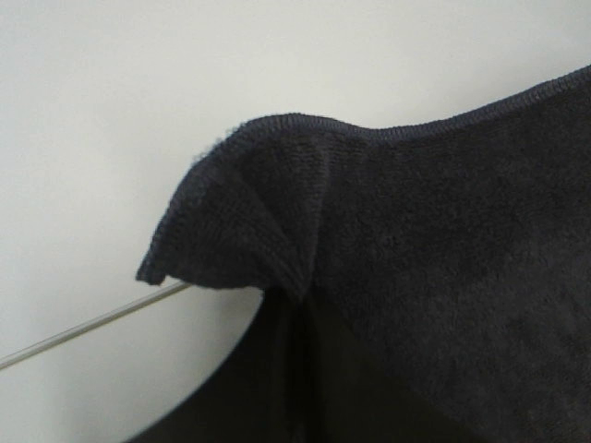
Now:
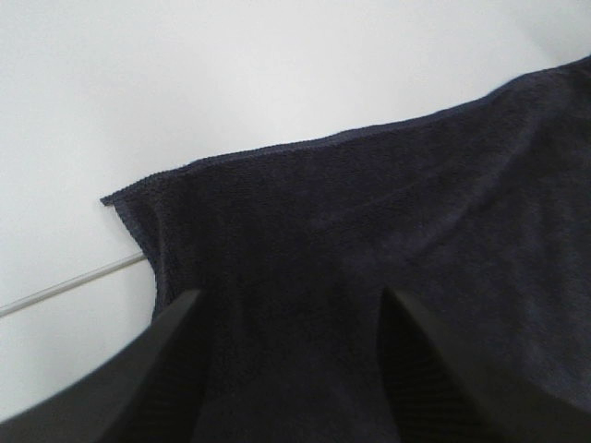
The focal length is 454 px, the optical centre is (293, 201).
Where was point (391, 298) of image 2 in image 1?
on the gripper
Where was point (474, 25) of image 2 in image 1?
[508, 46]
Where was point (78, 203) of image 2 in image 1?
[87, 248]
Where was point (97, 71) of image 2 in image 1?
[112, 111]
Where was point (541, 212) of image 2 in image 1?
out of view
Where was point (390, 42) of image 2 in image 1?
[417, 69]
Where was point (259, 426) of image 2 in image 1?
out of view
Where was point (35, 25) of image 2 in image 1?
[52, 68]
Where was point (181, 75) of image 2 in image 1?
[198, 111]
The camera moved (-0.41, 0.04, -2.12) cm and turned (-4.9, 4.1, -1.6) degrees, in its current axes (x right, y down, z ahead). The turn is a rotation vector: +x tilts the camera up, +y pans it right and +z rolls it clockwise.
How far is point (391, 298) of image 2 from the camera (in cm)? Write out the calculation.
Match in image 1: it moves with the camera, so can't triangulate
Depth by eye ≈ 11.1 cm
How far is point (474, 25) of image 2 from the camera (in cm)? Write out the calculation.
Match in image 1: (508, 46)
Lens distortion: small
With the camera's turn undone = (508, 46) rotated by (4.9, -4.1, 1.6) degrees = (480, 13)
Parallax in y = 13 - 25 = -12 px
Pixels from centre = 13 - 201 = -188 px
Depth = (focal length × move down - pixels from centre × move ahead) / parallax = (454 × 0.04 - (-188) × (-2.12)) / (-12) = (18.16 - 398.56) / (-12) = -380.4 / (-12) = 31.7 cm
